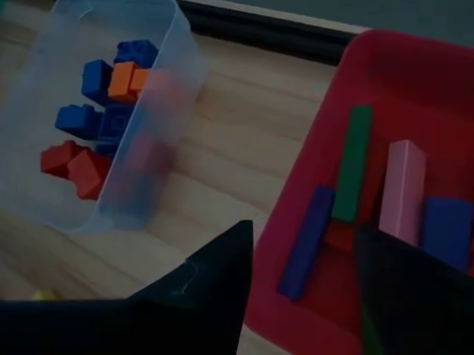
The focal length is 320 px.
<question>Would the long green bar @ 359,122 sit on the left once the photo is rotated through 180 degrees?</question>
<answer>Yes.</answer>
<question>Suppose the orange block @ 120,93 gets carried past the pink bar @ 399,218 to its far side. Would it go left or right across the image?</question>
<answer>Right.</answer>
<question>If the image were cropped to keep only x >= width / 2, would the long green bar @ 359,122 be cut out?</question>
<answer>No.</answer>
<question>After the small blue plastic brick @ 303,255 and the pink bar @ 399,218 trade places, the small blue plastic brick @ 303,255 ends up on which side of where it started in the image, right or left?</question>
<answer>Right.</answer>
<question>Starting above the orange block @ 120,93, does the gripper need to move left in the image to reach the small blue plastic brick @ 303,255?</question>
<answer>No.</answer>
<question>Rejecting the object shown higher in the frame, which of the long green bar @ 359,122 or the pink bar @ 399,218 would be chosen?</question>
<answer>The pink bar.</answer>
